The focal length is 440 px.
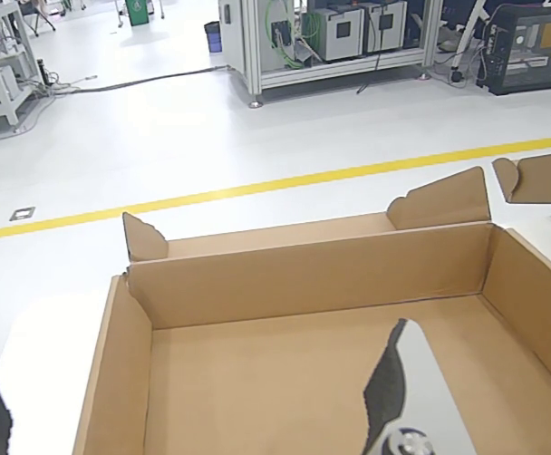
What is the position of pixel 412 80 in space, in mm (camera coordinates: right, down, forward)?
(865, -938, 3232)

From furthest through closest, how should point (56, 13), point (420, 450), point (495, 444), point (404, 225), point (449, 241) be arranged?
point (56, 13) → point (404, 225) → point (449, 241) → point (495, 444) → point (420, 450)

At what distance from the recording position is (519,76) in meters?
2.97

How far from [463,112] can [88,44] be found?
13.171 feet

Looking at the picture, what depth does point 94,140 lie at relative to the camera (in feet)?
9.34

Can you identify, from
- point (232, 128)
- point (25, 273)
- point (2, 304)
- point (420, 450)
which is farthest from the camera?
point (232, 128)

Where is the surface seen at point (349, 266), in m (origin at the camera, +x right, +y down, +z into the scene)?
(0.061, 0.033, 0.389)

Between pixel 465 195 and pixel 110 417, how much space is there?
370mm

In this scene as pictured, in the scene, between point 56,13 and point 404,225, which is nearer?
point 404,225

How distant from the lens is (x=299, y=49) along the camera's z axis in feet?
10.37

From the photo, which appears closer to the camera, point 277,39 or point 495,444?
point 495,444

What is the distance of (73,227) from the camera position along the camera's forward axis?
1.96 metres

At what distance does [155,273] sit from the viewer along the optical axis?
1.196 ft

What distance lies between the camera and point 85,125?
3.11m

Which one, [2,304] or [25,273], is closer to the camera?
[2,304]

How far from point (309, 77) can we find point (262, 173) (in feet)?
3.68

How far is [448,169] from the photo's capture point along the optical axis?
2197mm

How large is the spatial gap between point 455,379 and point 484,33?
3.15 meters

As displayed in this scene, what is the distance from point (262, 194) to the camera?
2116 millimetres

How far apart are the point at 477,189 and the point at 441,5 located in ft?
10.26

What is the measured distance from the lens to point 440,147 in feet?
7.88

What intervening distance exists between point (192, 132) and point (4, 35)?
2245mm

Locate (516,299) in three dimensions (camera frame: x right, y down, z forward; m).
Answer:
(0.183, 0.057, 0.372)
